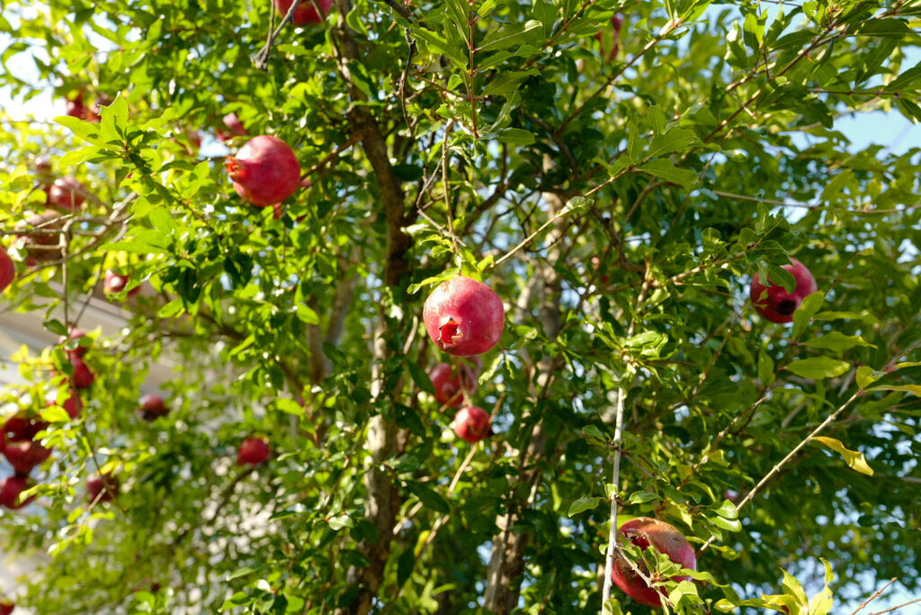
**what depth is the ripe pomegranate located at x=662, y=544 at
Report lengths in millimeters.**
~844 mm

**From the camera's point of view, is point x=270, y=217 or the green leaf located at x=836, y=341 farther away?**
Point x=270, y=217

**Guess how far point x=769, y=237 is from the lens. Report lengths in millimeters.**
~849 mm

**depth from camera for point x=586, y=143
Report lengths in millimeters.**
~1114 mm

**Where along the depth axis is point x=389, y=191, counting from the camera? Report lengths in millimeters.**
~1087 mm

